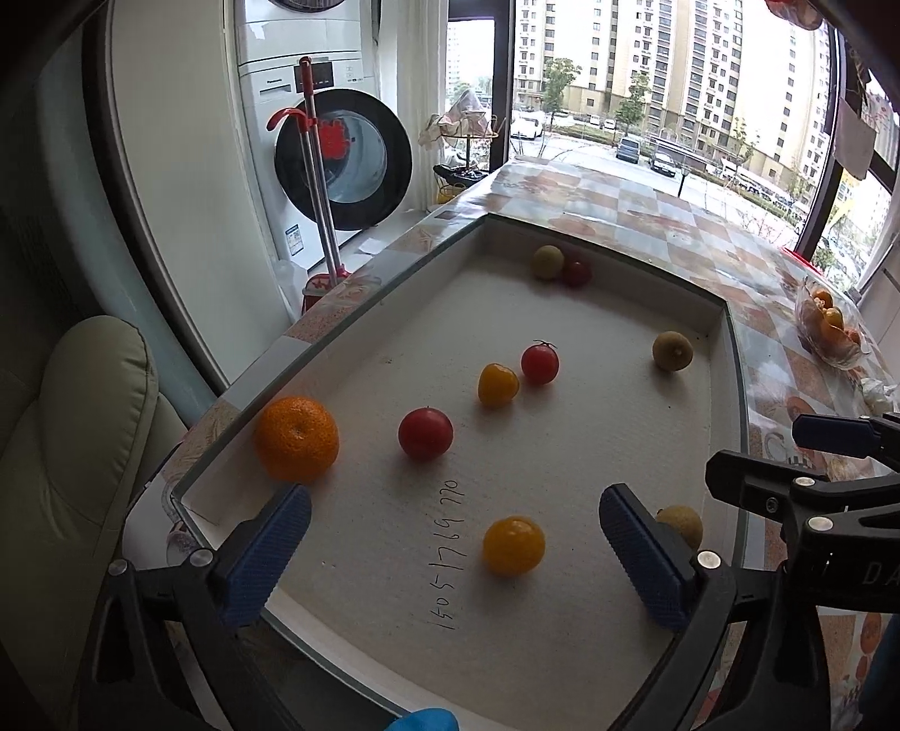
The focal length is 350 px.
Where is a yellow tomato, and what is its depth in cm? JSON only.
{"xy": [513, 546], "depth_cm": 10.9}
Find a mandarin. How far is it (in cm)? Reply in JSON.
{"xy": [297, 432], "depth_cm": 12.7}
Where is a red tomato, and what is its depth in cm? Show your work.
Position in the image: (425, 433)
Edges: (405, 453), (445, 414)
Apparent size = √((445 - 405)² + (453 - 414)²) = 56 px
True size ≈ 2.4 cm
Distance = focal length · true size / apparent size = 350 · 2.4 / 56 = 15.0 cm
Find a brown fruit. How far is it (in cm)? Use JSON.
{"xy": [672, 351], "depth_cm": 17.9}
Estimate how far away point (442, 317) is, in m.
0.22
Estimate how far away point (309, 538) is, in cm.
12.7
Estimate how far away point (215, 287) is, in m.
0.61
